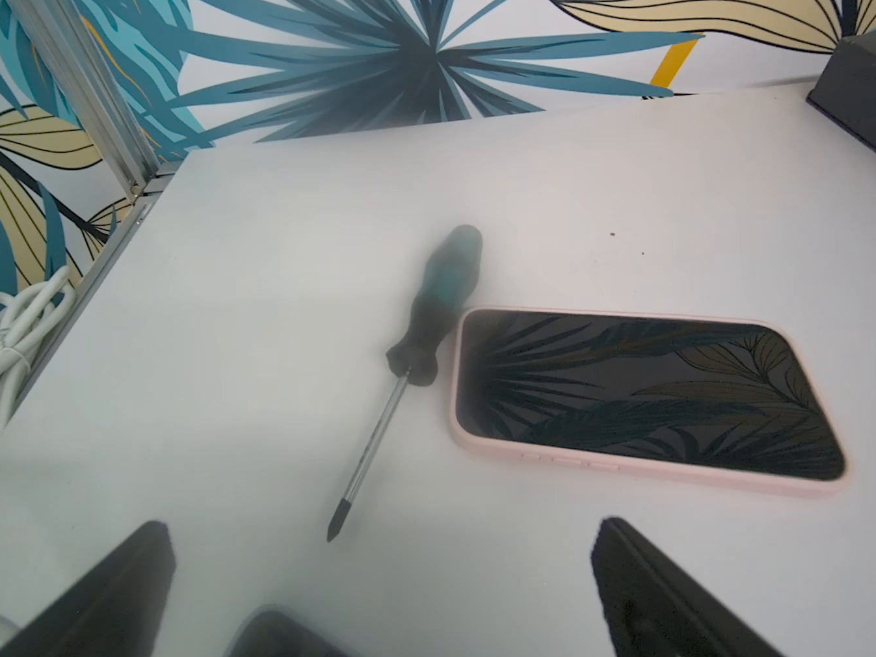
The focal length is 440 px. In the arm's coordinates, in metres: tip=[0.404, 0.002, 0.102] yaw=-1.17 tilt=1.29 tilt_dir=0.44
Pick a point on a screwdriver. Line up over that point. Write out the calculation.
Screwdriver: at (406, 366)
Going straight down, the gripper lands at: (408, 632)
Error right in the picture ≈ 0.005 m
Error up in the picture ≈ 0.098 m
Picture right, in the arm's axes = (cos(yaw), sin(yaw)) = (cos(-1.17), sin(-1.17)) = (0.390, -0.921)
Picture up, in the arm's axes = (-sin(yaw), cos(yaw)) = (0.921, 0.390)
Move = error right * picture right + error up * picture up = 0.005 * (0.390, -0.921) + 0.098 * (0.921, 0.390) = (0.092, 0.034) m
Target = tip + move = (0.404, 0.002) + (0.092, 0.034) = (0.496, 0.036) m
Length of the move = sqrt(0.092^2 + 0.034^2) = 0.098 m
Lined up before the move (within 0.02 m)? 0.098 >= 0.02, so no
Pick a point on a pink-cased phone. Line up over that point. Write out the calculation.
Pink-cased phone: at (636, 400)
Going straight down, the gripper lands at: (408, 632)
Error right in the picture ≈ 0.105 m
Error up in the picture ≈ 0.074 m
Picture right, in the arm's axes = (cos(yaw), sin(yaw)) = (cos(-1.17), sin(-1.17)) = (0.390, -0.921)
Picture up, in the arm's axes = (-sin(yaw), cos(yaw)) = (0.921, 0.390)
Move = error right * picture right + error up * picture up = 0.105 * (0.390, -0.921) + 0.074 * (0.921, 0.390) = (0.109, -0.068) m
Target = tip + move = (0.404, 0.002) + (0.109, -0.068) = (0.513, -0.066) m
Length of the move = sqrt(0.109^2 + (-0.068)^2) = 0.128 m
Lined up before the move (within 0.02 m)? 0.128 >= 0.02, so no
